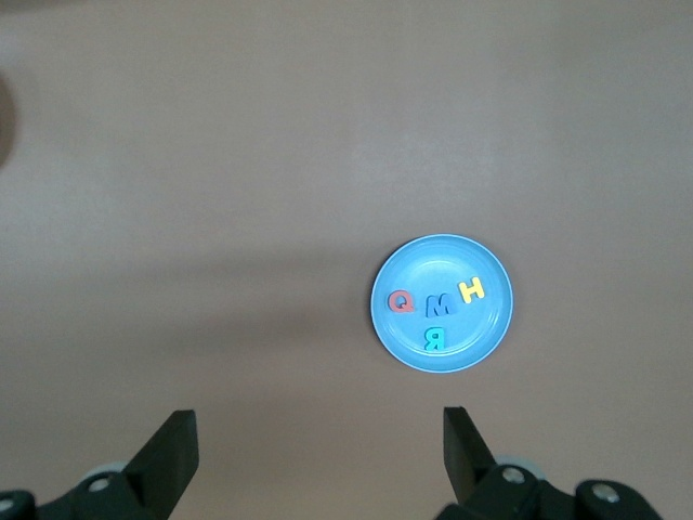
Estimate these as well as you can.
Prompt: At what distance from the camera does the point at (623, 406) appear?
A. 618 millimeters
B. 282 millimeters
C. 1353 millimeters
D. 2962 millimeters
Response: A

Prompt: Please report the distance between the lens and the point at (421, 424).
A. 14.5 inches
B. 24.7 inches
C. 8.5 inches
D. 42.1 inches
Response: B

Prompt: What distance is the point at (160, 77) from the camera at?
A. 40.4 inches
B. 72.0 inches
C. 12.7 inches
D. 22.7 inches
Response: D

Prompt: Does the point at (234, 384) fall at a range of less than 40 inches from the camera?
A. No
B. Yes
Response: B

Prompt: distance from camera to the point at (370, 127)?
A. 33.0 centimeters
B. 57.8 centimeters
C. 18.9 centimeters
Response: B

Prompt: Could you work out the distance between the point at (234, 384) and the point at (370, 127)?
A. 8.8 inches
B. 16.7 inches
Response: B

